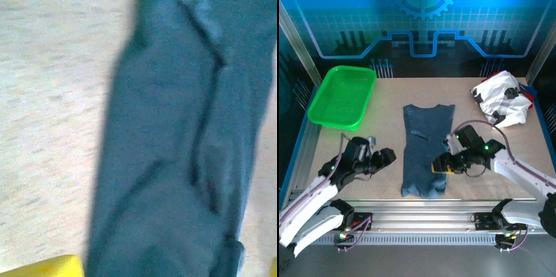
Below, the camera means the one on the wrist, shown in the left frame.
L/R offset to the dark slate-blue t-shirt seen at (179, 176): 0.003 m to the right
